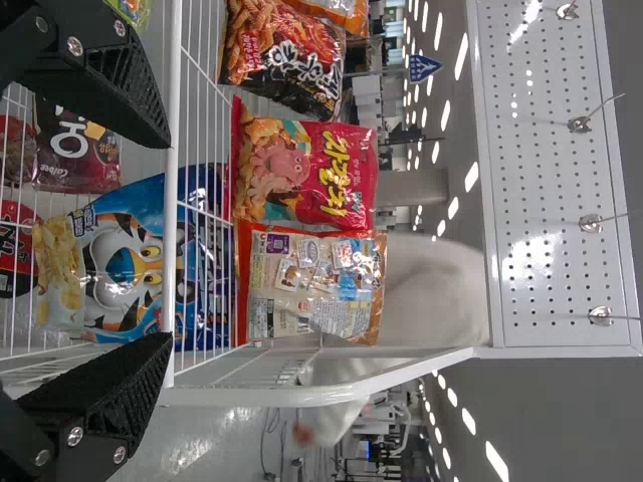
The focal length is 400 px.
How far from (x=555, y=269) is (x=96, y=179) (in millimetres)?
677

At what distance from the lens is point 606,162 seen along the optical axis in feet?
1.830

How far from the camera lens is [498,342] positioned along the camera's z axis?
0.549 metres

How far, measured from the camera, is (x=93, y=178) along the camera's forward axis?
1.913 feet

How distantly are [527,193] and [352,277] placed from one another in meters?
0.281

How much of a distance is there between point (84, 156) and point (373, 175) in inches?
16.54

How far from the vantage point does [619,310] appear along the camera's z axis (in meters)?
0.533

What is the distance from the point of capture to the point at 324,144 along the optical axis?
567 mm

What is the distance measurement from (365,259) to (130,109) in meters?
0.457

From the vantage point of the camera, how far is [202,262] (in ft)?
1.774

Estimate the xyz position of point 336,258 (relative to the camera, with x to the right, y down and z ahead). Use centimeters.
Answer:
(1.4, 2.7, 54.5)

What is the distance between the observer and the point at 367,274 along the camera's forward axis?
561mm

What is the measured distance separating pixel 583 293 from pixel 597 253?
6.0cm

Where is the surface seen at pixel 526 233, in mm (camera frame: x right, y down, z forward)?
(286, -7, 560)

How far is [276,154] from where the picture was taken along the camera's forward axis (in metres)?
0.528

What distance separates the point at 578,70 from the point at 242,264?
56.1 cm

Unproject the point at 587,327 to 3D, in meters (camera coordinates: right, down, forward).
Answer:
(0.357, 0.122, 0.536)

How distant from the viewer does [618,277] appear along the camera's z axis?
538 mm
